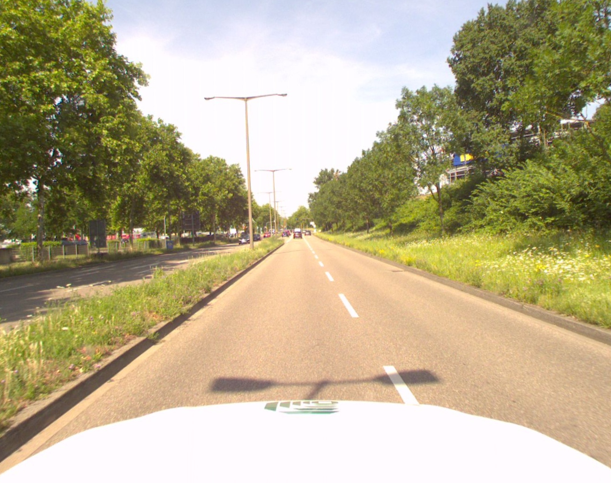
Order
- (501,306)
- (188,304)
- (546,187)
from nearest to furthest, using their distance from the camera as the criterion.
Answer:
(188,304), (501,306), (546,187)

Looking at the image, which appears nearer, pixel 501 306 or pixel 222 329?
pixel 222 329

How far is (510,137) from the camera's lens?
29.7m

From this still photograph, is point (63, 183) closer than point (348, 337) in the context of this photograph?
No

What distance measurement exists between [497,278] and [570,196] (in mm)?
10810

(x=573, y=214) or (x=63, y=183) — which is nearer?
(x=573, y=214)

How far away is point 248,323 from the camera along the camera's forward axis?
7.59 meters

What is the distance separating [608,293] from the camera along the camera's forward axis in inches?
281

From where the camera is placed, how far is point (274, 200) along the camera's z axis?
207 ft

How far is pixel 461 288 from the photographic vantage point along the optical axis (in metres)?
11.4

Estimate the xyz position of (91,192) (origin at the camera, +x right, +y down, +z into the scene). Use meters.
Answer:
(-15.11, -3.42, 31.54)

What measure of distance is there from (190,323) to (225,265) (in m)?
7.53

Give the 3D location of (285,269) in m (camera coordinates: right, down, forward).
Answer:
(-0.83, 1.10, 18.37)

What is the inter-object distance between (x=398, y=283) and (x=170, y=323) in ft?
24.1

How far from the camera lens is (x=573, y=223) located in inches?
679

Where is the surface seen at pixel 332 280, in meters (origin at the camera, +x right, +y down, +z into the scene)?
(0.79, 1.16, 13.75)

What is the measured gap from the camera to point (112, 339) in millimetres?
5630

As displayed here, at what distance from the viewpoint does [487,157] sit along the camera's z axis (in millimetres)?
28333

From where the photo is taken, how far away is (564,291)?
7.86 m

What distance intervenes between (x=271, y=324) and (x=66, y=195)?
2845 cm

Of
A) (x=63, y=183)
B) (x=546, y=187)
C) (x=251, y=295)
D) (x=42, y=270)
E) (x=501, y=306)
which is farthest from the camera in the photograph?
(x=63, y=183)

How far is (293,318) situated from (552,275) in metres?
5.10

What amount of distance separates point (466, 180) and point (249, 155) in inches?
875
